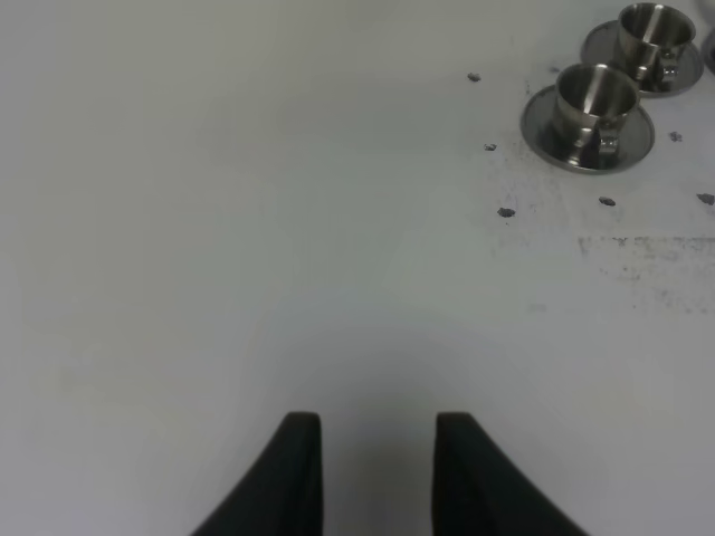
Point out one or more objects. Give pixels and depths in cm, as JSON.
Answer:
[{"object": "cups", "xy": [592, 101], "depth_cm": 49.1}]

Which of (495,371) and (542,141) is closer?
(495,371)

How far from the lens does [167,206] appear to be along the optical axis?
464 mm

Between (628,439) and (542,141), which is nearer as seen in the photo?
(628,439)

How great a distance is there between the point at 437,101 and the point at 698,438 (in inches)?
11.83

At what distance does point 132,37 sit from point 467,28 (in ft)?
0.92

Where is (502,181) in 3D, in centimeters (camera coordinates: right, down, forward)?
(9.8, -6.4, 48.1)

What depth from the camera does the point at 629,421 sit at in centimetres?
37.8

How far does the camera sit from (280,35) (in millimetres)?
572

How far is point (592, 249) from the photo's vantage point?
1.465ft

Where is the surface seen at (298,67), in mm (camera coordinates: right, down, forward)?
(-52, -165, 549)

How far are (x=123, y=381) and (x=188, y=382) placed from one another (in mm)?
37

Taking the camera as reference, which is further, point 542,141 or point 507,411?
point 542,141

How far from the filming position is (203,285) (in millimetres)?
427

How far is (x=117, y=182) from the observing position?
1.560 feet

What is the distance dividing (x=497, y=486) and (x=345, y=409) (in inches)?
11.55

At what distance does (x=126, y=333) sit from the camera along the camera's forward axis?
0.41 m

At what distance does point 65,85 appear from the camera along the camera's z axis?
533mm
